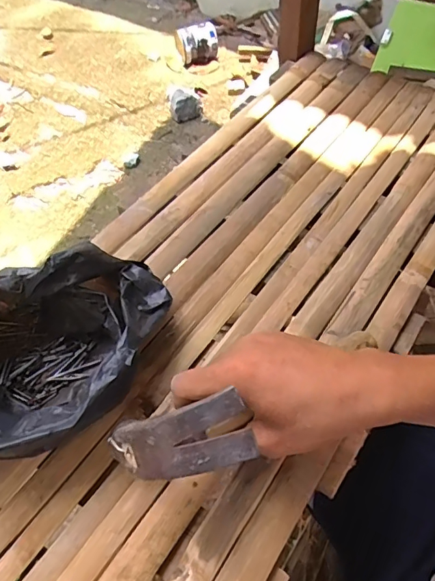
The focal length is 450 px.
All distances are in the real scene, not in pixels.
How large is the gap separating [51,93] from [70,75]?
103 millimetres

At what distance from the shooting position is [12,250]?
1109 mm

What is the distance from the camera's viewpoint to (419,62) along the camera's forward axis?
1318mm

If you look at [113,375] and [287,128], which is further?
[287,128]

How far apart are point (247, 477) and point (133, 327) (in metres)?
0.14

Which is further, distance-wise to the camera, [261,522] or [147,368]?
[147,368]

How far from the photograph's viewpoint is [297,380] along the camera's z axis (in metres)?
0.28

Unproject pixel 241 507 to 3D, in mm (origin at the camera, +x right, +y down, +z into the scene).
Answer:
(17, 156, 326)

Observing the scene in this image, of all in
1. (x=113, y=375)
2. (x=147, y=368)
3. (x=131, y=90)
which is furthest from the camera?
(x=131, y=90)

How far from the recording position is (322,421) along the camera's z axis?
27.1 cm

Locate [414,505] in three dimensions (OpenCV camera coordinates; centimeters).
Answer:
(21.0, 22.9, 48.5)

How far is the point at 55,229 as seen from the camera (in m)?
1.16

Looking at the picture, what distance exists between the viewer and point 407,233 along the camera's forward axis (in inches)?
18.77

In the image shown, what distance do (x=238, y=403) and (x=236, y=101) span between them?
1.36 metres

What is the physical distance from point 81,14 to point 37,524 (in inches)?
78.40

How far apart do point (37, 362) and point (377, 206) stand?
38.6 cm

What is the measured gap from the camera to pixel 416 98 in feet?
1.99

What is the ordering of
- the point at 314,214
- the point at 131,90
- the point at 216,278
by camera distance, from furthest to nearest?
the point at 131,90, the point at 314,214, the point at 216,278

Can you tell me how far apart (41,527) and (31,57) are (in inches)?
68.86

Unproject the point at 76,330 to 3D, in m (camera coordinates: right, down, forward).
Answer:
(-0.125, 0.036, 0.403)

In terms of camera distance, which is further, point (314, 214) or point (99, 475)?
point (314, 214)

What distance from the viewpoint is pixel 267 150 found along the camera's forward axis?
0.56 meters

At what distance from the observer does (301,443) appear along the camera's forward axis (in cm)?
27.8
